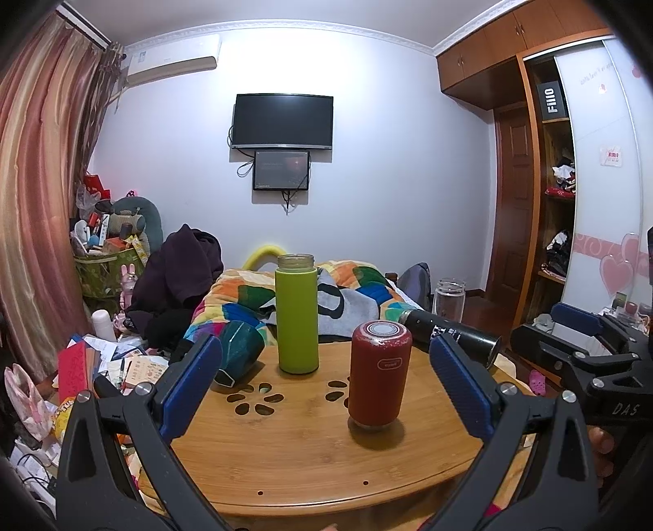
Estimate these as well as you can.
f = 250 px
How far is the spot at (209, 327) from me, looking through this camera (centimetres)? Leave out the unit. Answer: 66
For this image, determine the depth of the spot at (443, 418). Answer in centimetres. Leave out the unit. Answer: 25
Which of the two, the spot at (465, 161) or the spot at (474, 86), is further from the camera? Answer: spot at (465, 161)
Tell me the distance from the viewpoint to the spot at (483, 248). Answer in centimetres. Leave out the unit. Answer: 232
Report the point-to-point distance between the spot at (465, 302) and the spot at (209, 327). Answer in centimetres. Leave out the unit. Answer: 245
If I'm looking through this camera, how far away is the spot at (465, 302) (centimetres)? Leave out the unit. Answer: 232
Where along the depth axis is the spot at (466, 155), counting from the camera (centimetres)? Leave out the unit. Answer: 204
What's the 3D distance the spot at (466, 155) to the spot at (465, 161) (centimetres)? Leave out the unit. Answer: 7
